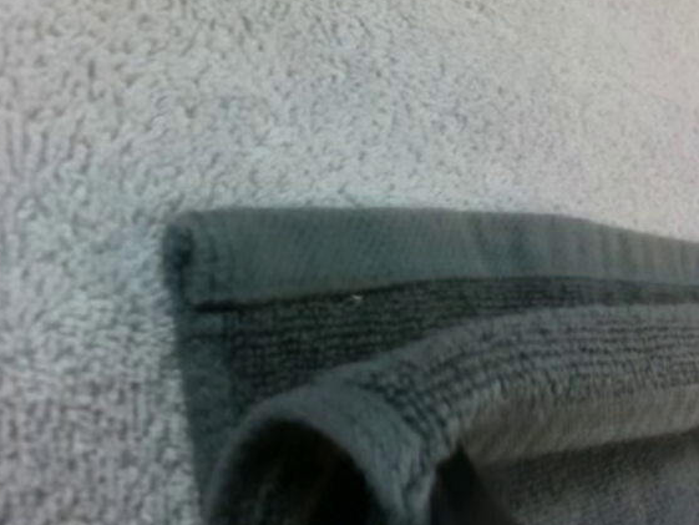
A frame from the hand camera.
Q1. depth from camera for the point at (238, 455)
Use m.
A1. Roughly 0.097 metres

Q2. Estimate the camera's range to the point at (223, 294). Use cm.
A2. Roughly 11.2 centimetres

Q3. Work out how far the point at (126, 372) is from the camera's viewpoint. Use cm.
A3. Roughly 11.0 centimetres

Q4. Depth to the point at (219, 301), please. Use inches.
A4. Roughly 4.4 inches

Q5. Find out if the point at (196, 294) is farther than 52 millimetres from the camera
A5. Yes

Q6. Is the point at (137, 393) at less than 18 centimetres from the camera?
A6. Yes

